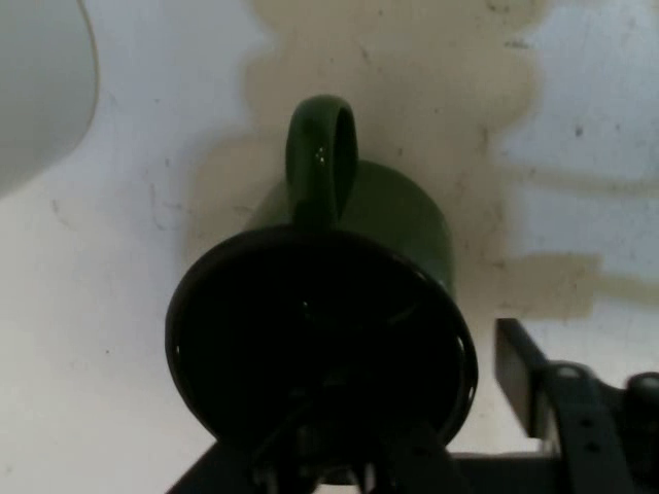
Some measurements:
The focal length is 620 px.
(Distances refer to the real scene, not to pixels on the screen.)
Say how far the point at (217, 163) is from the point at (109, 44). 5.8 centimetres.
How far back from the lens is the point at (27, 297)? 29.8 centimetres.
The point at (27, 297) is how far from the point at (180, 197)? 10.2 centimetres.
